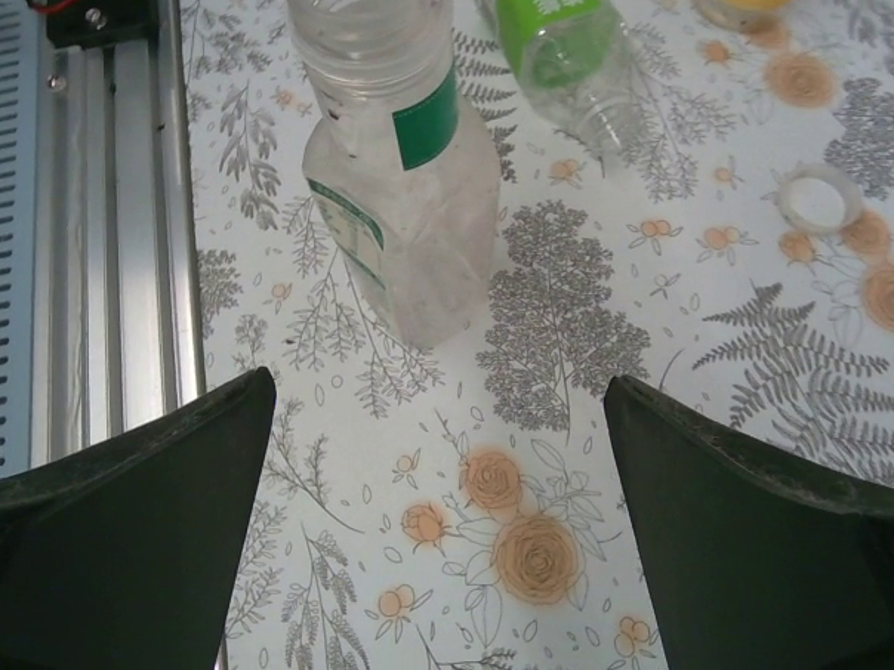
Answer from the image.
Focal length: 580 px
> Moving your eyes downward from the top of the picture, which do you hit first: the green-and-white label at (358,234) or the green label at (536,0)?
The green label
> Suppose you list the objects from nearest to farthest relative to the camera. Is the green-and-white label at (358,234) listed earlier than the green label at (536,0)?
Yes
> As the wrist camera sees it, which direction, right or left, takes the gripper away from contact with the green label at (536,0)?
Left
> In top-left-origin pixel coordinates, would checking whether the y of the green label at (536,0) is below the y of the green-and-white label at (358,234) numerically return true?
Yes
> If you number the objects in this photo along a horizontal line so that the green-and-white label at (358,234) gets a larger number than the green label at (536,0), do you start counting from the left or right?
Right
